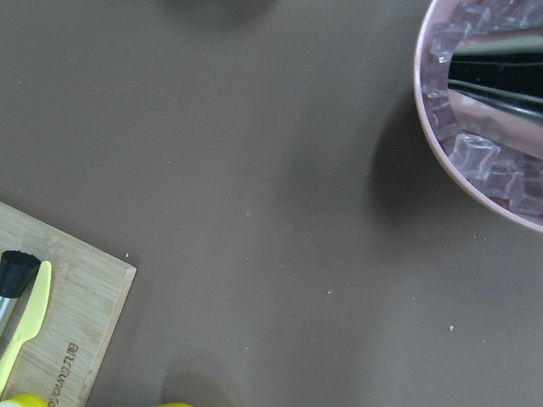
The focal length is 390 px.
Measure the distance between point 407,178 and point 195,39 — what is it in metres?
0.237

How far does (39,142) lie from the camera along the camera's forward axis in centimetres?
40.7

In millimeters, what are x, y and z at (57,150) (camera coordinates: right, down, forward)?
(-220, -53, 401)

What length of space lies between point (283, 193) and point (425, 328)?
6.34 inches

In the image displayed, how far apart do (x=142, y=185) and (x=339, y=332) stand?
226 mm

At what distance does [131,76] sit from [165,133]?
70mm

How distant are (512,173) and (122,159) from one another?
1.088ft

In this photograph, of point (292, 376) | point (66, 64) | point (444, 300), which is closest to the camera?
point (444, 300)

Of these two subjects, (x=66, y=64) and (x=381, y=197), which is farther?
(x=66, y=64)

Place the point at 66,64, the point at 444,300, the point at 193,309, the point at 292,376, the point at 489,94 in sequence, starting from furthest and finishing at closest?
the point at 66,64, the point at 193,309, the point at 292,376, the point at 444,300, the point at 489,94

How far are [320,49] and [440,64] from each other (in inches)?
4.95

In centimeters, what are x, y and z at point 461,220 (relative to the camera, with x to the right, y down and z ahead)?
(15.3, 1.4, 31.7)

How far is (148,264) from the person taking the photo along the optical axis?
1.219 ft

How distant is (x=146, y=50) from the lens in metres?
0.388

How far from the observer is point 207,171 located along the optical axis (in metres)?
0.366

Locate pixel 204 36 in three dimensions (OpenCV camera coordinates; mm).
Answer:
(-65, -159, 376)

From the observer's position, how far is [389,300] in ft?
1.063

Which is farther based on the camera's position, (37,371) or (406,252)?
(37,371)

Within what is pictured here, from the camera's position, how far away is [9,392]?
14.71 inches

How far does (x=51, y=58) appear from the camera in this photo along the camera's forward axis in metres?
0.411

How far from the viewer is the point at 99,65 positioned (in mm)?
398

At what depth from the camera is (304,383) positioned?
334 millimetres
